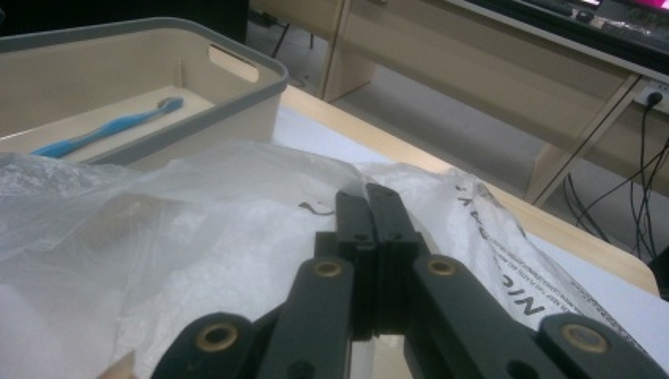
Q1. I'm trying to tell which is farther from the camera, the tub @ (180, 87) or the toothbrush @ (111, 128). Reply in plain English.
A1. Comparing the toothbrush @ (111, 128) and the tub @ (180, 87), the more distant object is the tub.

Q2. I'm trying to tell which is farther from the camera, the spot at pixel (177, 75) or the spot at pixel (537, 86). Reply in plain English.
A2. Comparing the spot at pixel (537, 86) and the spot at pixel (177, 75), the more distant object is the spot at pixel (537, 86).

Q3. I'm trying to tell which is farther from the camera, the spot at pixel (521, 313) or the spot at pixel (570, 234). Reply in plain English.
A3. Comparing the spot at pixel (570, 234) and the spot at pixel (521, 313), the more distant object is the spot at pixel (570, 234).

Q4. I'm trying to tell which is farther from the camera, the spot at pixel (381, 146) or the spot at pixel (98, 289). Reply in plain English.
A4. Comparing the spot at pixel (98, 289) and the spot at pixel (381, 146), the more distant object is the spot at pixel (381, 146).

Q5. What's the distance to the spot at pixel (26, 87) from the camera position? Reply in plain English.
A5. Looking through the camera, the spot at pixel (26, 87) is about 33.0 cm away.

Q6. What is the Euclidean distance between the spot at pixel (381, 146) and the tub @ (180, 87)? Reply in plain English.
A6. The 3D distance between the spot at pixel (381, 146) and the tub @ (180, 87) comes to 29.2 cm.

